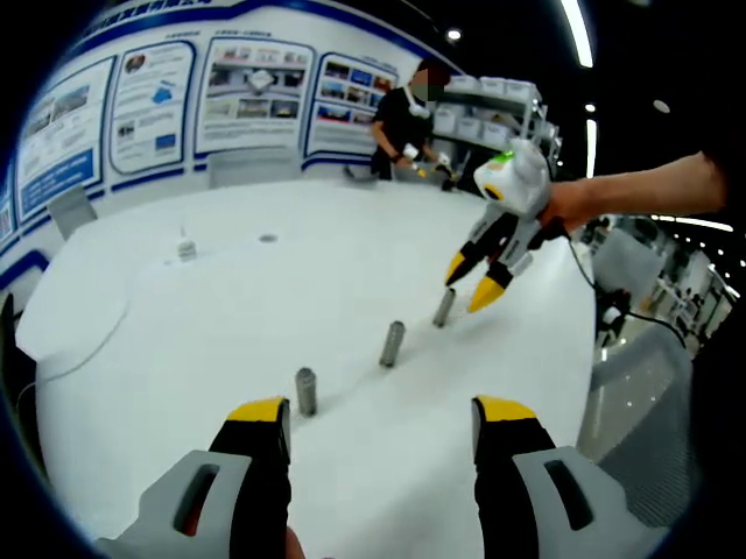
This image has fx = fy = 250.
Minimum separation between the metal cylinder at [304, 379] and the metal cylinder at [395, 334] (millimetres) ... 85 mm
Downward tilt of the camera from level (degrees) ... 31 deg
